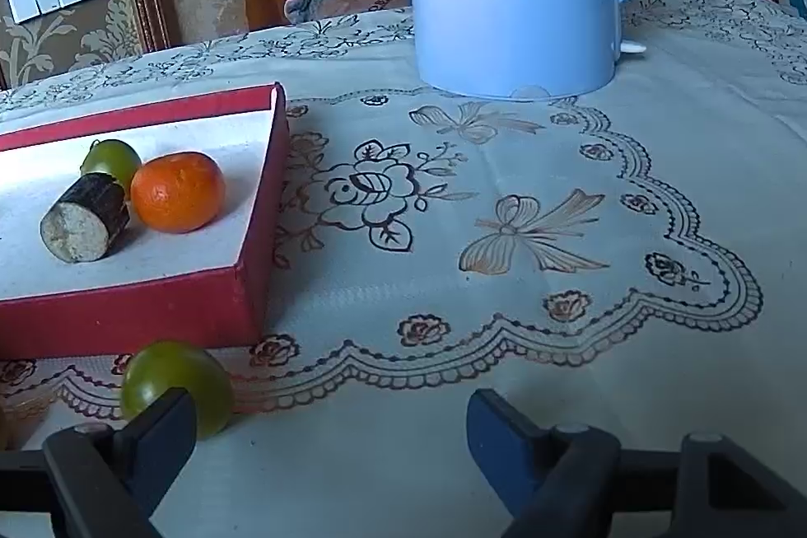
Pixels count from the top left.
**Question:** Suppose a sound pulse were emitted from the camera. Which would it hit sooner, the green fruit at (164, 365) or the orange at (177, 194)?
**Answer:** The green fruit

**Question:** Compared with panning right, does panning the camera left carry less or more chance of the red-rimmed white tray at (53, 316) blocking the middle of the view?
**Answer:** More

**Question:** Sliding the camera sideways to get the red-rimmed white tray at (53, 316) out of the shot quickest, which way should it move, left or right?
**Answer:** Right

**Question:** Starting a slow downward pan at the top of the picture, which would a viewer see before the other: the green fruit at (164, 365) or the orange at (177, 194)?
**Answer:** The orange

